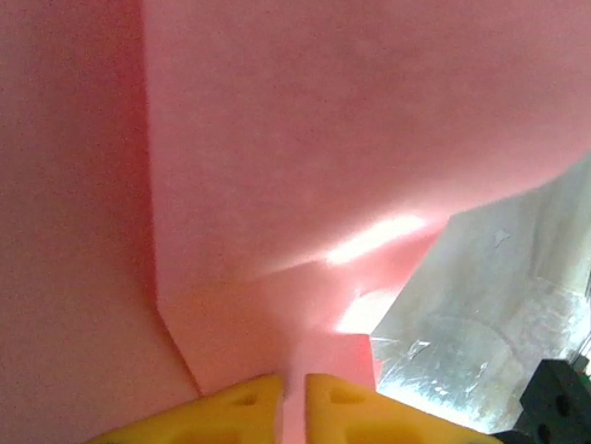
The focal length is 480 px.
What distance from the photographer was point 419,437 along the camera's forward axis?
0.069 meters

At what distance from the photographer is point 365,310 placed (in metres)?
0.107

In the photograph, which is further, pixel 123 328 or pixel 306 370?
pixel 306 370

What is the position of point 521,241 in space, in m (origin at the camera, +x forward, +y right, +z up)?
(0.185, 0.088, -0.008)

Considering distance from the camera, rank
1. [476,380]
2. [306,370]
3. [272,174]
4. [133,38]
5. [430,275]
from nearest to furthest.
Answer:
[133,38] < [272,174] < [306,370] < [430,275] < [476,380]

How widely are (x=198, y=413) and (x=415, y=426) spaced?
1.30 inches

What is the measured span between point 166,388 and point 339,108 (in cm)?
5.1

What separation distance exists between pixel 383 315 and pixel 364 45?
2.62 inches

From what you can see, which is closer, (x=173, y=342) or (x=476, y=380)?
(x=173, y=342)

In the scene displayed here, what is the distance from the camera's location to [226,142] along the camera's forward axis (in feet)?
0.206

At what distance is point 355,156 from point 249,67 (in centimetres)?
2.8

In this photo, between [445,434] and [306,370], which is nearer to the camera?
[445,434]

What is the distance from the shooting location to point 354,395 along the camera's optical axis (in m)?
0.081

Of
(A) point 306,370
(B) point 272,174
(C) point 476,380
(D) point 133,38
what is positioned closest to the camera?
(D) point 133,38

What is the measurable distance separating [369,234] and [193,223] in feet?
0.133

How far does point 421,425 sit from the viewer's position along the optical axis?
71mm

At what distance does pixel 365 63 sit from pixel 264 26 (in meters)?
0.021

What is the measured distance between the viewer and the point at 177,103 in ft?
0.183

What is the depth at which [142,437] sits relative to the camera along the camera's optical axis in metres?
0.066

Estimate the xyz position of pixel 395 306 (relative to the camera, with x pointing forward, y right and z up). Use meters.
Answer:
(0.122, 0.026, -0.022)

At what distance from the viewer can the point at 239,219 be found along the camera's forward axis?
0.069 m

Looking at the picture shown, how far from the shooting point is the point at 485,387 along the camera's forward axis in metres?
0.224

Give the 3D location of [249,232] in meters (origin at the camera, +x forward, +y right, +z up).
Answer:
(0.071, -0.007, -0.002)
